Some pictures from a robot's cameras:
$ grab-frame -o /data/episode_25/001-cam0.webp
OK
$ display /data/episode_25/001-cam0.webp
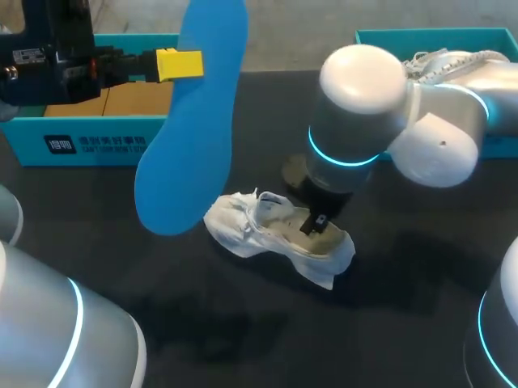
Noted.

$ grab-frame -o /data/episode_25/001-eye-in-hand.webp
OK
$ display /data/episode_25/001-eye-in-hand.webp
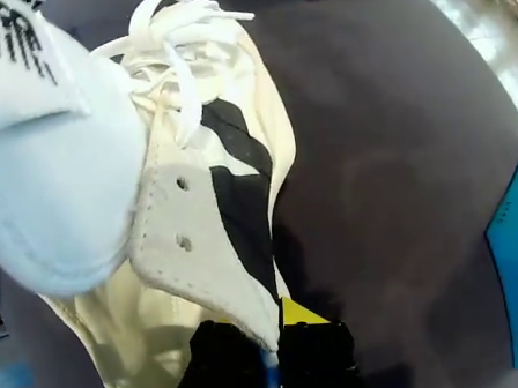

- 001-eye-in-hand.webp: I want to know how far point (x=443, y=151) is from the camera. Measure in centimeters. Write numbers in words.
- Twenty-three centimetres
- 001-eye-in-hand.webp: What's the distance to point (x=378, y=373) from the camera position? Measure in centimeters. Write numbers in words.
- Eighteen centimetres
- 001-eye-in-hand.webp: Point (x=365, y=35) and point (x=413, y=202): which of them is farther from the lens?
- Point (x=365, y=35)
